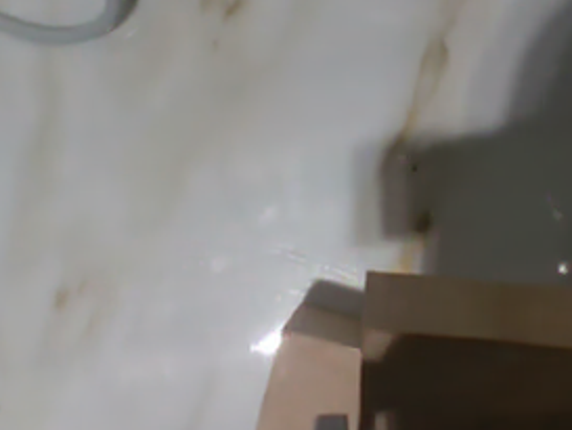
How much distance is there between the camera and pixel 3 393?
415 millimetres

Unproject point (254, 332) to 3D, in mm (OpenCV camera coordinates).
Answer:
(-13, 49, 399)

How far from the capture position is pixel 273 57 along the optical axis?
39.1 centimetres

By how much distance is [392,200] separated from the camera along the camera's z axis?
389 millimetres

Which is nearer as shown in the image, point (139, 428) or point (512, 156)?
point (512, 156)

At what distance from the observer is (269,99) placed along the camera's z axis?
1.289 feet

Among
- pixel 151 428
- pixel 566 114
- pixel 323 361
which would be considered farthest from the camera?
pixel 151 428

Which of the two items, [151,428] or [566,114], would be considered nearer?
[566,114]

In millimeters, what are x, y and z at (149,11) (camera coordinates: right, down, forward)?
(-57, -85, 397)

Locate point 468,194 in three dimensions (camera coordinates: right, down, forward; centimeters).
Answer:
(7.5, -0.9, 38.5)

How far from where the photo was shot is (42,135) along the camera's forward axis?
1.332 ft

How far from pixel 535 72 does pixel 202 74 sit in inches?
5.38

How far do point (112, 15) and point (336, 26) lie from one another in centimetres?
9.0

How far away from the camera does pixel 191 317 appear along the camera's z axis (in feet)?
1.321

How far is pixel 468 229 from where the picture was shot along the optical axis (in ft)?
1.265

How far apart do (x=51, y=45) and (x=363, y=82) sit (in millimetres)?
132

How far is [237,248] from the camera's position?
398 millimetres

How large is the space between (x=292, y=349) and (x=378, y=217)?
0.263 ft

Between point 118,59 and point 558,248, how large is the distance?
0.650 feet

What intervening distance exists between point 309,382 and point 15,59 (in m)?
0.188

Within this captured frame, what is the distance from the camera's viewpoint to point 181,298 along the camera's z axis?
40.3cm

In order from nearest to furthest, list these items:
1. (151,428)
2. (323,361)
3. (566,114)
(323,361)
(566,114)
(151,428)

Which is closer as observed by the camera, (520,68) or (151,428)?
(520,68)
